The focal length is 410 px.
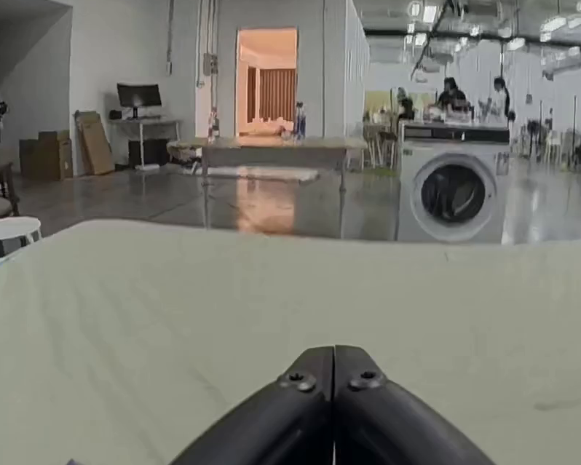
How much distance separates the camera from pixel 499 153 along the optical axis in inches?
75.16

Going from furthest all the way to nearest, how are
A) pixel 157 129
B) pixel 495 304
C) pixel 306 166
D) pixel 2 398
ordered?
pixel 157 129 > pixel 306 166 > pixel 495 304 > pixel 2 398

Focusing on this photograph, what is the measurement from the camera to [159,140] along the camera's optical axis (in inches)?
235.81

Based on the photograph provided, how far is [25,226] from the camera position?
146.0 cm

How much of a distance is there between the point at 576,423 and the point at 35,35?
6.43 metres

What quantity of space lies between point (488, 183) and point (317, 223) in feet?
5.04

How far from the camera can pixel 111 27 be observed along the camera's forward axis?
5217 mm

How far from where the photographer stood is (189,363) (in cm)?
49.6

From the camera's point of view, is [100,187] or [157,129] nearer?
[100,187]

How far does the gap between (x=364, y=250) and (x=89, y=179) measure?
5002mm

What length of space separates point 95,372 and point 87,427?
97mm

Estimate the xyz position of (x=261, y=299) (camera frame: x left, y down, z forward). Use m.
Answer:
(0.049, 0.111, 0.679)

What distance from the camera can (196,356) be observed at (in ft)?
1.69

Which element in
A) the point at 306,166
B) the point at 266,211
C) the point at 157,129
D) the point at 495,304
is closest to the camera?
the point at 495,304

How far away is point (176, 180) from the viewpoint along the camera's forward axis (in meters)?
5.23

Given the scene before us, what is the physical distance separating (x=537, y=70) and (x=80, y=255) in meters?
8.40

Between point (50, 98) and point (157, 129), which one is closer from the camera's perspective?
point (50, 98)

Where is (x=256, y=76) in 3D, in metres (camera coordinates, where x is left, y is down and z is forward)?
(0.662, -2.868, 7.231)

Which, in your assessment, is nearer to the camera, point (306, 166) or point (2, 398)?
point (2, 398)

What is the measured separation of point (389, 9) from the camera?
7.55m

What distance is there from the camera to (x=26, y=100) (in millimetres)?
4897

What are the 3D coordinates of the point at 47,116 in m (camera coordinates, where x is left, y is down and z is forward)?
(3.348, -1.457, 4.885)

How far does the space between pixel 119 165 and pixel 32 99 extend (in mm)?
1650
